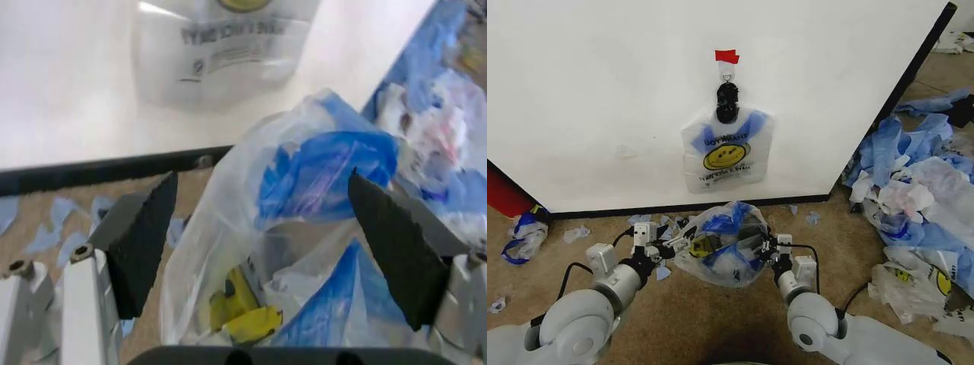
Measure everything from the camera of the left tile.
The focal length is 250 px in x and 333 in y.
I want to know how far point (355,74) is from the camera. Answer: 27.6 inches
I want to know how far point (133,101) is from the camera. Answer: 17.0 inches
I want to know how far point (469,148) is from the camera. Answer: 35.9 inches
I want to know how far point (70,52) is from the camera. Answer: 13.4 inches
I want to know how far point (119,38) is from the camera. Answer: 13.9 inches
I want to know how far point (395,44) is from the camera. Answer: 27.4 inches
